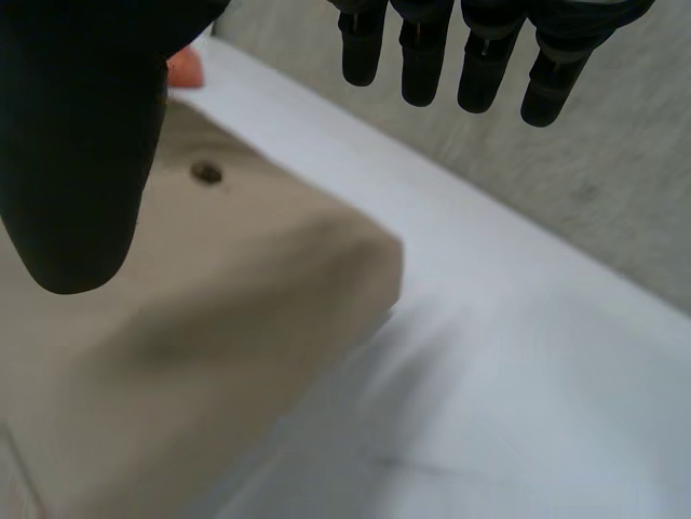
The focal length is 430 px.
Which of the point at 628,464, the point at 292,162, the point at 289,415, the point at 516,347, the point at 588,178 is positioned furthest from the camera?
the point at 588,178

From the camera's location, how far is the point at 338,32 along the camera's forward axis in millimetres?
734

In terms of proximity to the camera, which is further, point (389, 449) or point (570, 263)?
point (570, 263)

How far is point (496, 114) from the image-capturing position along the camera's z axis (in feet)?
2.03

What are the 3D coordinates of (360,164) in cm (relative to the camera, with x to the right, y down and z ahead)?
(2.3, -11.4, 53.3)

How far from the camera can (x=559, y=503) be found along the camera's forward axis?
0.701 feet

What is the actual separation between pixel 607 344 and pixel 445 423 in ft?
0.78

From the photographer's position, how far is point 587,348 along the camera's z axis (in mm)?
358

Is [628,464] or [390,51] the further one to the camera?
[390,51]

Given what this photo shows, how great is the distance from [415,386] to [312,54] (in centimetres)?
69.5

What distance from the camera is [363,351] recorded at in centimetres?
25.3

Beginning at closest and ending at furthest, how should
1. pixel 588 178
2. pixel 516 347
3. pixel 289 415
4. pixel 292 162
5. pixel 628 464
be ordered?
pixel 289 415 < pixel 628 464 < pixel 516 347 < pixel 292 162 < pixel 588 178

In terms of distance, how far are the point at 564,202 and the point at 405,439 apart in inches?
19.83

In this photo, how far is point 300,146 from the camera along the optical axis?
0.50m

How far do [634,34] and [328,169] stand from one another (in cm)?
40.6

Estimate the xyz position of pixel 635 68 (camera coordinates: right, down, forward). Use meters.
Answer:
(0.358, -0.228, 0.514)

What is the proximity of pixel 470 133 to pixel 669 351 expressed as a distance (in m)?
0.39

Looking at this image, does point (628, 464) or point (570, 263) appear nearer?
point (628, 464)

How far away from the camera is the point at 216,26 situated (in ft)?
2.92

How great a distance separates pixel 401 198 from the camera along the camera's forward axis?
0.49m

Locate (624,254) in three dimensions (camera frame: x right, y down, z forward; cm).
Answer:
(38.1, -0.2, 56.8)

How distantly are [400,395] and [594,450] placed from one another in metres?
0.13

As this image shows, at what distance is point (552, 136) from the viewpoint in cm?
58.4
